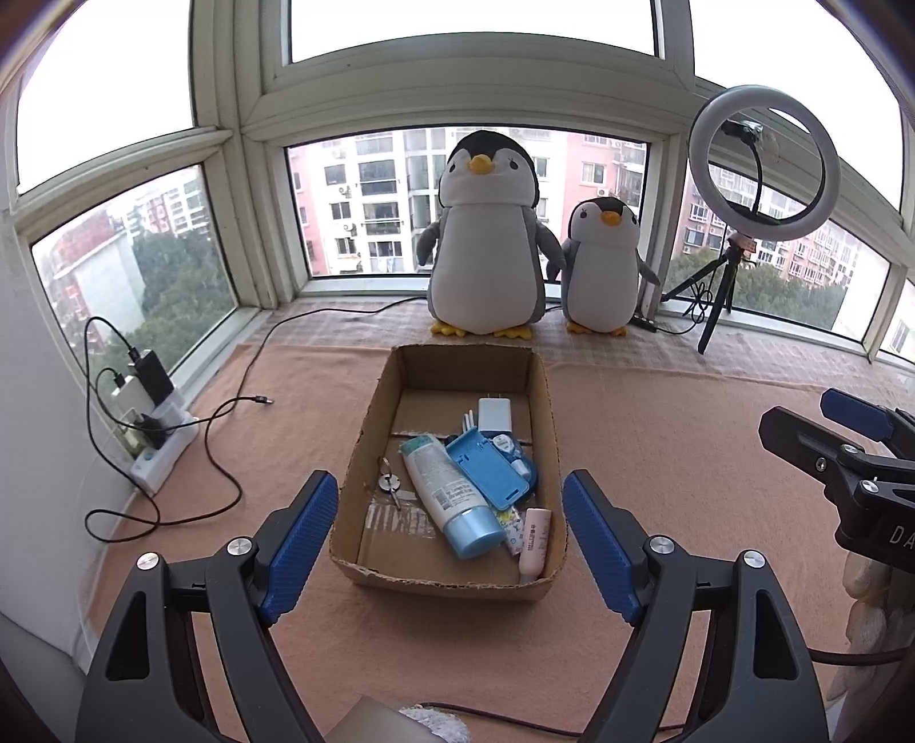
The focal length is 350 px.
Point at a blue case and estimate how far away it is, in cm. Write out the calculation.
Position in the image: (478, 458)
Opposite edges: (473, 482), (502, 456)
Apparent size = √((502 - 473)² + (482 - 456)²) = 39 px
True size ≈ 3.5 cm
Depth = focal length × true size / apparent size = 350 × 3.5 / 39 = 31.4 cm
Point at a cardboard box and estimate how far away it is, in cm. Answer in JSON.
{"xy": [427, 388], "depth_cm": 43.0}
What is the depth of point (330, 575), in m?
0.260
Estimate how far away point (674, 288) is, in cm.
53.5
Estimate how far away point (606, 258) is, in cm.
44.9
